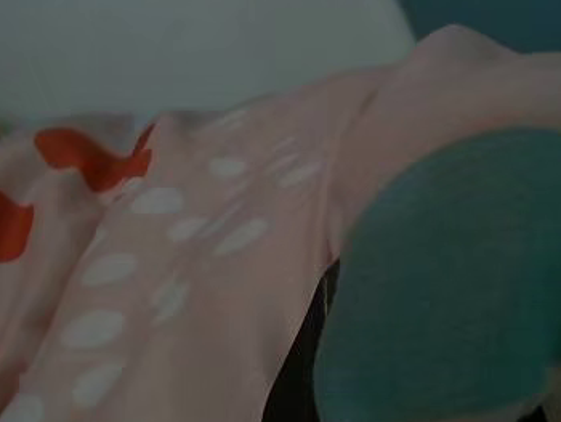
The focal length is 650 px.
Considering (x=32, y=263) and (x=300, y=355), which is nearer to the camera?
(x=300, y=355)

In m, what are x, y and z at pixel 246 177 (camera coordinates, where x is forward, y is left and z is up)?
(0.164, 0.008, 0.008)

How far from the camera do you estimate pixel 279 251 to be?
0.409ft

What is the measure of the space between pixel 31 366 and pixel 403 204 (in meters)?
0.11

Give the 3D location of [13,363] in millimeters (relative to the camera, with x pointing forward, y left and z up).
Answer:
(150, 59, -33)

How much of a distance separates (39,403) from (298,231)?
0.193 feet

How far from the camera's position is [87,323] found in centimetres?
15.3

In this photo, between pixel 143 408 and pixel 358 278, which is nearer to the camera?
pixel 358 278

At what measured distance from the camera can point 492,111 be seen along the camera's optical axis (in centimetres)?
7.0

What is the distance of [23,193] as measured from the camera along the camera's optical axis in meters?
0.18

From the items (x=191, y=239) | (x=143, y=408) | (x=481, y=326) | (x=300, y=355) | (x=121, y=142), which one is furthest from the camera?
(x=121, y=142)

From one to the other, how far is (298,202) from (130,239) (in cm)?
6.0

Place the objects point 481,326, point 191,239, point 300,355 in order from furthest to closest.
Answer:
point 191,239 > point 300,355 > point 481,326

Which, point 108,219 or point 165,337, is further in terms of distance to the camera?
point 108,219

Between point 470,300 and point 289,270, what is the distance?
0.211 ft

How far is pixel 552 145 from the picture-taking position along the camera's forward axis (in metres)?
0.06

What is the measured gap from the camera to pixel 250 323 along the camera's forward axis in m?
0.12

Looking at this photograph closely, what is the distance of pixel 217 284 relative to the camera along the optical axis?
0.13 meters

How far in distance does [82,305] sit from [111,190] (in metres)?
0.05

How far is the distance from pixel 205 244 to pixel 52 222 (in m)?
0.06

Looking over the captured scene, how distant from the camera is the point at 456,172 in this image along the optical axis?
0.199 ft

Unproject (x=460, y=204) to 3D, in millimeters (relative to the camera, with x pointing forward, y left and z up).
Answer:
(59, -17, 1)

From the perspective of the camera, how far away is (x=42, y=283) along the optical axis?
171mm
